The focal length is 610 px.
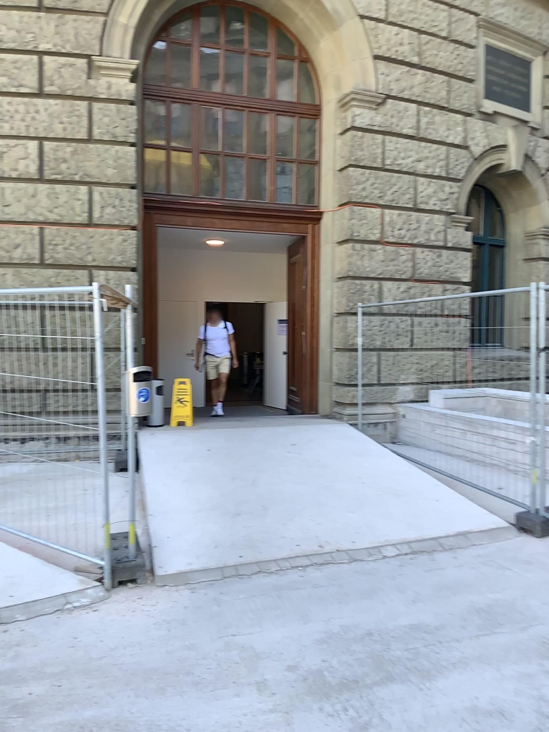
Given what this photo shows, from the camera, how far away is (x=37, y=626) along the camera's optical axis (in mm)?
3434

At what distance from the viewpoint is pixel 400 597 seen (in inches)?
147

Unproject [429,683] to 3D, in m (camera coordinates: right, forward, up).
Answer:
(0.72, 2.83, -1.51)

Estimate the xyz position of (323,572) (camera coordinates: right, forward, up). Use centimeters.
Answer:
(34, 419, -147)

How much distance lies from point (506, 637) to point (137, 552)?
2.34 meters

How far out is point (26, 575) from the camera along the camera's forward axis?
4.00 meters

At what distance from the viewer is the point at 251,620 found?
3.47 metres

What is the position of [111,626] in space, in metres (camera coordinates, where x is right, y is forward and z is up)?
(-0.91, 3.43, -1.51)

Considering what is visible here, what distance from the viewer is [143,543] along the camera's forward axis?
4.53 metres

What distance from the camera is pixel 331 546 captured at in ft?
14.8

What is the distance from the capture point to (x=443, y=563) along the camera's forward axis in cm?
430

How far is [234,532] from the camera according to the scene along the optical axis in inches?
186

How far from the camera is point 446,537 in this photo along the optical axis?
15.5ft

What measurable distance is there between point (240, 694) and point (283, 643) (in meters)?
0.48
